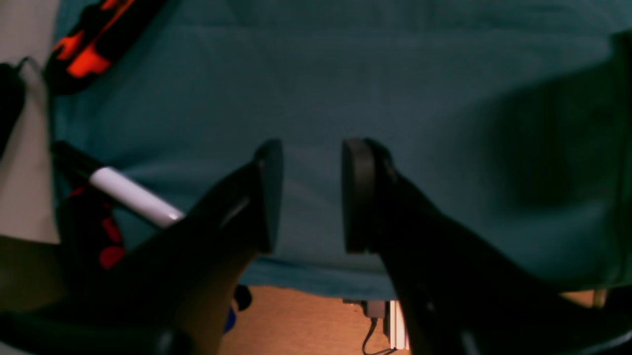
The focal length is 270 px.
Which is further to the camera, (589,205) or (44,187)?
(44,187)

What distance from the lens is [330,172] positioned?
0.19 m

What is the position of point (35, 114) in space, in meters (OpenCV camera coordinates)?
(-0.243, -0.056, 0.224)

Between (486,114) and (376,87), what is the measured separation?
0.07m

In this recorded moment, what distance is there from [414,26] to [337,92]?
69mm

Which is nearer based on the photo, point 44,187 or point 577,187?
point 577,187

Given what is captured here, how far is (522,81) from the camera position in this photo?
17.5cm

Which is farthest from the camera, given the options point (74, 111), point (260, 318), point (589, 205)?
point (260, 318)

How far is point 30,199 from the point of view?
8.76 inches

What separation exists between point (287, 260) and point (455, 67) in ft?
0.58

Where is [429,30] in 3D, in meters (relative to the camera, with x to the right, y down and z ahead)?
(0.074, -0.103, 0.183)

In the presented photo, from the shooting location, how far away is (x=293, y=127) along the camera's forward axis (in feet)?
0.64

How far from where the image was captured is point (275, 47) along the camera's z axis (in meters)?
0.20

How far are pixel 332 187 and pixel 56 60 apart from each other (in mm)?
232

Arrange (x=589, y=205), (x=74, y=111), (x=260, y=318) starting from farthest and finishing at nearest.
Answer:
(x=260, y=318) → (x=74, y=111) → (x=589, y=205)

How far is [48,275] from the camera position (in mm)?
222

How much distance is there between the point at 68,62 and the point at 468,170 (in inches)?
11.85

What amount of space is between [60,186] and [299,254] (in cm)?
19.5

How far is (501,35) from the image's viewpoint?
177 mm

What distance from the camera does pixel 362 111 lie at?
0.19 metres

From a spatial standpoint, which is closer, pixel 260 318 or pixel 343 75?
pixel 343 75

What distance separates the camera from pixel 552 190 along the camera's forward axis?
17.3 cm

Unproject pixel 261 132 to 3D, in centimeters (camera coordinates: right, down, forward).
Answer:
(-4.4, -3.5, 19.7)
